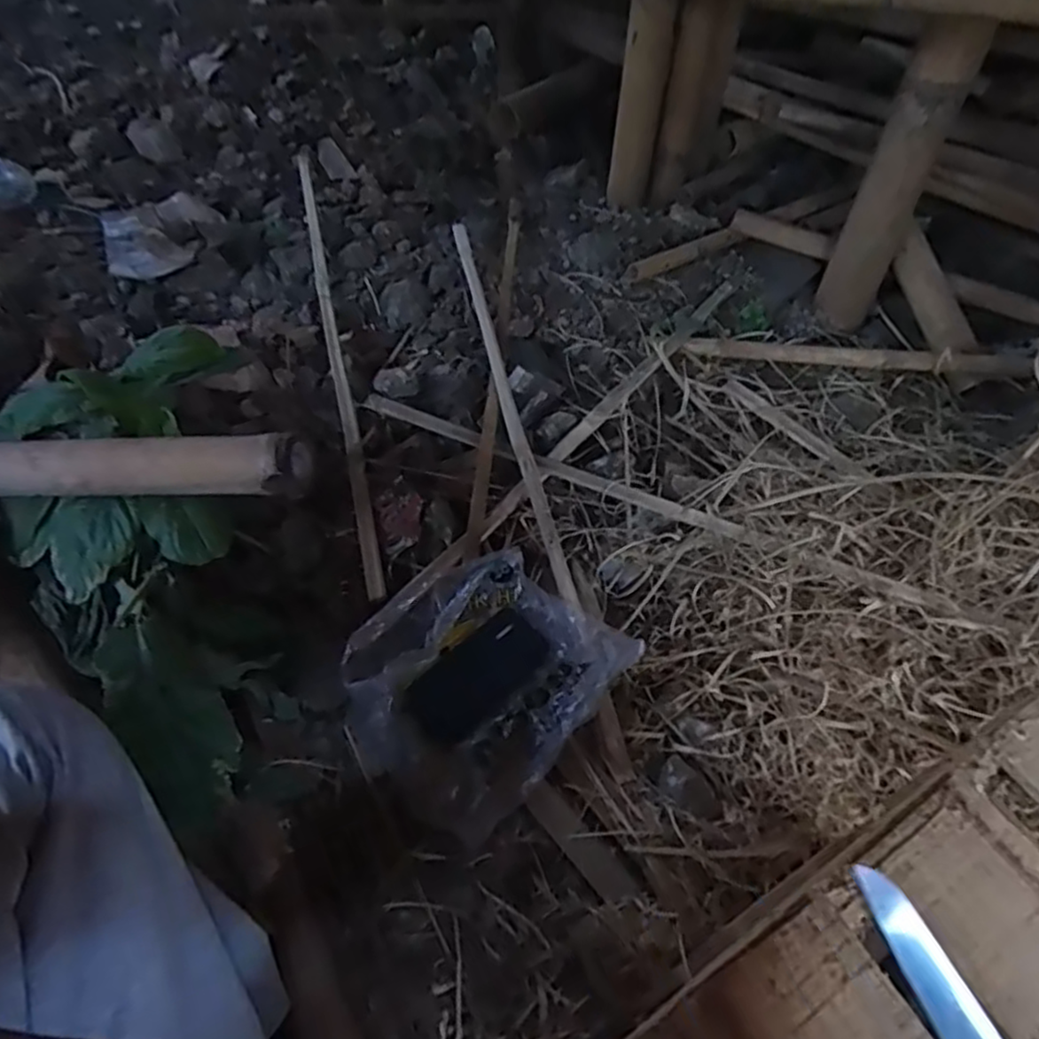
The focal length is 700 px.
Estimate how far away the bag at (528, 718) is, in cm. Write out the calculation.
Edge pixels: (522, 555), (358, 761)
Real span ≈ 28.9 cm
Span in pixels = √((522 − 358)² + (761 − 555)²) = 263 px
Depth = focal length × real span / span in pixels = 700 × 28.9 / 263 = 76.9 cm
